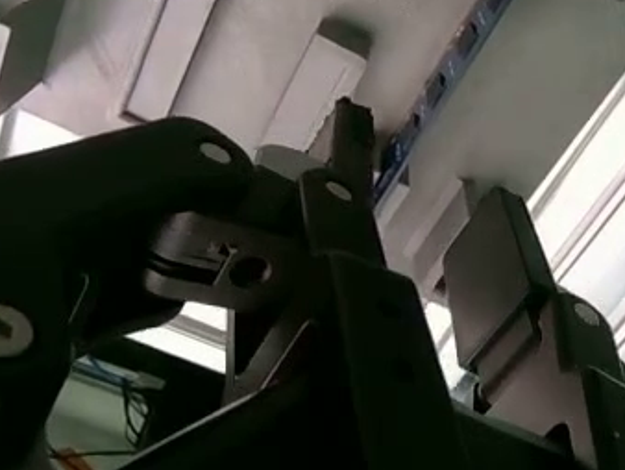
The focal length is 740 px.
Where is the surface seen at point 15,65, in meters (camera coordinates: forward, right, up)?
(0.209, -0.082, 0.047)

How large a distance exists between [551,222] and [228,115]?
0.390 feet

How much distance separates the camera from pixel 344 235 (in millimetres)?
108

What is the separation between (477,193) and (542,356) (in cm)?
13.9

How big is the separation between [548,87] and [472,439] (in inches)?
6.51

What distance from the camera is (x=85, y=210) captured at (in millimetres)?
91

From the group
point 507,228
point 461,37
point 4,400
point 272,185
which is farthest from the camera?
point 461,37

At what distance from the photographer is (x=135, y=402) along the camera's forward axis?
1250 millimetres

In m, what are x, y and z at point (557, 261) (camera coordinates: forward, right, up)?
(0.265, 0.091, -0.010)

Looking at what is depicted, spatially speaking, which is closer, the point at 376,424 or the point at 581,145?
the point at 376,424

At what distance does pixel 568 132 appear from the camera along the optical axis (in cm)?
23.3

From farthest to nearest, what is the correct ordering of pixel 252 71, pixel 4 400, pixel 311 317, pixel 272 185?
pixel 252 71
pixel 272 185
pixel 311 317
pixel 4 400

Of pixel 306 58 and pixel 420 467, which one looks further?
pixel 306 58

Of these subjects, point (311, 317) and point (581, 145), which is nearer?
point (311, 317)

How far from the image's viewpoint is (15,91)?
0.22 metres

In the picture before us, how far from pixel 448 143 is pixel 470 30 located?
0.04 metres

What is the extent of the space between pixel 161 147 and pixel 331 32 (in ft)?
0.41

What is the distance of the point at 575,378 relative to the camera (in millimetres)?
101

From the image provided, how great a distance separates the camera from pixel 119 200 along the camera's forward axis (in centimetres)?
9.5

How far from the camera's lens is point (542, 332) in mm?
118

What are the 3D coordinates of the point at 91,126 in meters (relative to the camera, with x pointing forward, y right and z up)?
(0.250, -0.073, 0.036)

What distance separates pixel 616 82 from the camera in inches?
8.75

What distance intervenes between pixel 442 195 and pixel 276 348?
156 millimetres
